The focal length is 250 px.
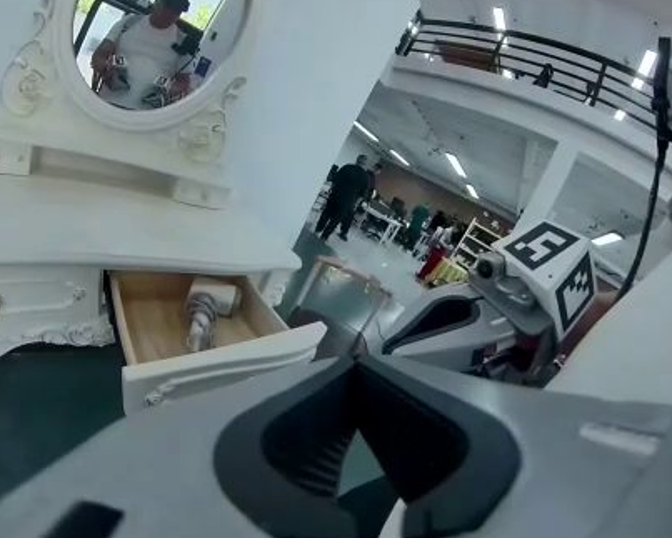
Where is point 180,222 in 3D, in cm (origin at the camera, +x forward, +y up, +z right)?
(58.0, 11.2, -39.8)

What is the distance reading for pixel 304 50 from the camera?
2.309 feet

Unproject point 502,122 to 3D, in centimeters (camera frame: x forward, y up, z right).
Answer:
(205.7, 150.9, 175.8)

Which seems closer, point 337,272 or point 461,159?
point 337,272

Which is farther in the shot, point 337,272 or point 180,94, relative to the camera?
point 337,272

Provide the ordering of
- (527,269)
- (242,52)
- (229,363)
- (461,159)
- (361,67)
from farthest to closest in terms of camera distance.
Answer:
(461,159) > (361,67) > (242,52) > (229,363) > (527,269)

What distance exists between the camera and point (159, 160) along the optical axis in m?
0.583

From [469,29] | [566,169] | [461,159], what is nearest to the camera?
[566,169]

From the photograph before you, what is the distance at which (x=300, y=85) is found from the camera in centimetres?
80.2

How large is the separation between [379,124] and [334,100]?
4210 millimetres

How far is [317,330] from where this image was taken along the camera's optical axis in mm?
564

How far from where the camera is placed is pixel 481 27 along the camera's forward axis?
199.5 centimetres

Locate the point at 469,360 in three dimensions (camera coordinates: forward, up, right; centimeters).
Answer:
(19.2, -7.9, 11.0)

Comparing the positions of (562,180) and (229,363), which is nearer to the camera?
(229,363)

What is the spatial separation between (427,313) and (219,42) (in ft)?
2.977

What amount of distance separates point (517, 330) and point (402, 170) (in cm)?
581.2

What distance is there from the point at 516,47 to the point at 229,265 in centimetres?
381.9

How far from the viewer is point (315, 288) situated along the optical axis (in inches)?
46.79

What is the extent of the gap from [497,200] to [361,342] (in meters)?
5.314

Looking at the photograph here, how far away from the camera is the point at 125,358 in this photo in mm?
317

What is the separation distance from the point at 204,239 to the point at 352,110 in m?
0.926

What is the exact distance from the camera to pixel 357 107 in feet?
3.473

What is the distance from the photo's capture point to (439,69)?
7.460 ft
